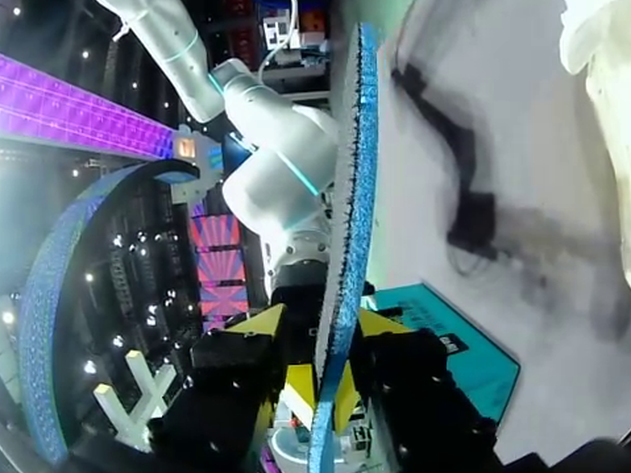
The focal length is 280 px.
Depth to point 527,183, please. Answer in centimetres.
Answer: Along the camera's viewing axis, point 527,183 is 25.5 cm out.
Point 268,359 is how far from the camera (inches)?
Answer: Point 268,359 sits 3.1 in from the camera.
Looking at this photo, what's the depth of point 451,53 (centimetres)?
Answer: The estimated depth of point 451,53 from the camera is 34.0 cm.
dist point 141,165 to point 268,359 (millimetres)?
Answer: The real-world distance between point 141,165 and point 268,359 is approximately 6265 mm.
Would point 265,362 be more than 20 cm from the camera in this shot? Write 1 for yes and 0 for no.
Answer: 0
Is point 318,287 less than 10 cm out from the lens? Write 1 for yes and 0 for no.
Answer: 0
